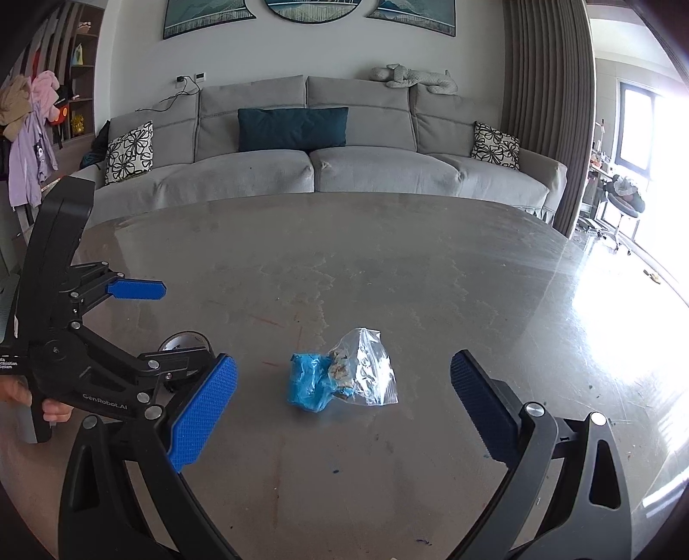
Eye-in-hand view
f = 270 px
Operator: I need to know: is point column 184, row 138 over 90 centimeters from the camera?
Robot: yes
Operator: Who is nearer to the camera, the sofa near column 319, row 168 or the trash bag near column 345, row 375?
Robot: trash bag
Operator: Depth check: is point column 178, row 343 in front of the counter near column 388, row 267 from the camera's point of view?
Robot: yes
